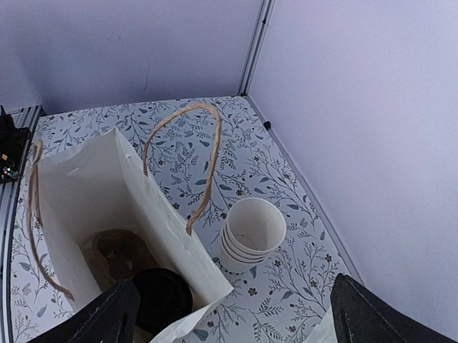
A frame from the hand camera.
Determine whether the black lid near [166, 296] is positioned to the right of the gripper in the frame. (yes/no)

No.

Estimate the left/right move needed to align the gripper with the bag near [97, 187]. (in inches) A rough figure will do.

7 in to the left.

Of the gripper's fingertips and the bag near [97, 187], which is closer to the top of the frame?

The bag near [97, 187].

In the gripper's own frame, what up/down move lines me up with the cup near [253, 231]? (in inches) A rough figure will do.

7 in down.

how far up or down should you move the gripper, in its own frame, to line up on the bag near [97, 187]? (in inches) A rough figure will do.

2 in down.

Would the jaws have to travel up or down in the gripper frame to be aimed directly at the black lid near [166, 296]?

Down.

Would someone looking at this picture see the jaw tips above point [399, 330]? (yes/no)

Yes.

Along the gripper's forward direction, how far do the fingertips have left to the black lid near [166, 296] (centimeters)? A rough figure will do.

About 12 cm.

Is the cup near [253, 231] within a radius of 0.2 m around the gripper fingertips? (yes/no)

No.

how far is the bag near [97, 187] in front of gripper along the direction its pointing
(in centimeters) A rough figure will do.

About 19 cm.

